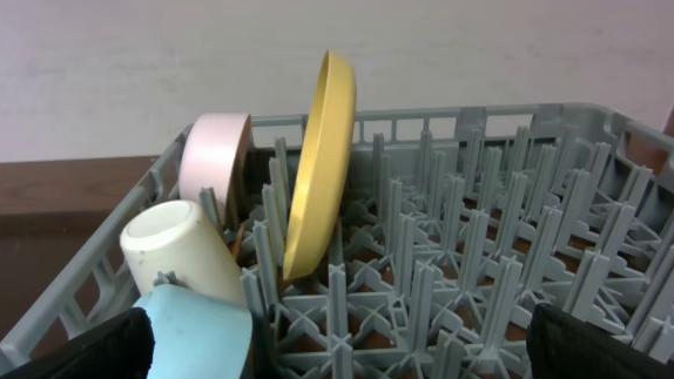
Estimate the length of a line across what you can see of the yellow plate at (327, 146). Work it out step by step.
Real size ≈ 15.0 cm
Edge pixels: (302, 276), (343, 59)
Size in the image = √((343 − 302)² + (276 − 59)²) = 221 px
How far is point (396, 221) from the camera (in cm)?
33.6
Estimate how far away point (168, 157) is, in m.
0.370
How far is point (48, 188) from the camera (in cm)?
52.5
